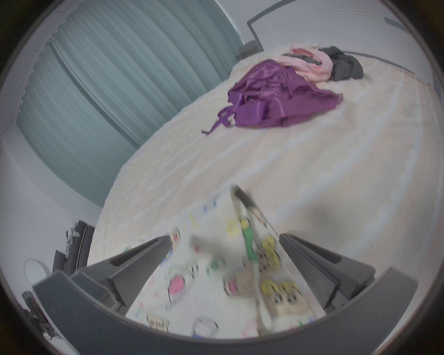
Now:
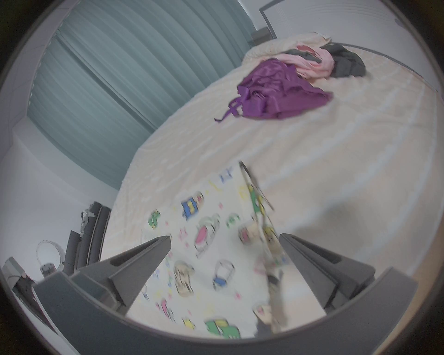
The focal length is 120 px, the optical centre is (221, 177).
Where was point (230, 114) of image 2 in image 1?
[220, 125]
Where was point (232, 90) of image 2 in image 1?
[221, 101]
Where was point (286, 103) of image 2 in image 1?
[292, 105]
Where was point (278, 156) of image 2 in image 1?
[292, 174]
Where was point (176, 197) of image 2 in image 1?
[154, 228]
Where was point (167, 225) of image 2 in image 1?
hidden
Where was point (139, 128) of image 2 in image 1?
[124, 144]
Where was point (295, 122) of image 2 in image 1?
[304, 129]
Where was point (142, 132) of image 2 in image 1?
[129, 149]
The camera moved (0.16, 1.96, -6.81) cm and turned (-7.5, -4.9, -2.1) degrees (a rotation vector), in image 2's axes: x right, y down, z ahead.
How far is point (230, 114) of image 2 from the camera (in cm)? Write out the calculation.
Same point in image 1: (220, 125)
Lens distortion: too large to triangulate
Estimated depth: about 36.9 cm
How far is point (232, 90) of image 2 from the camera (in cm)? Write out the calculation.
Same point in image 1: (221, 101)
Lens distortion: too large to triangulate
Estimated depth: about 50.0 cm
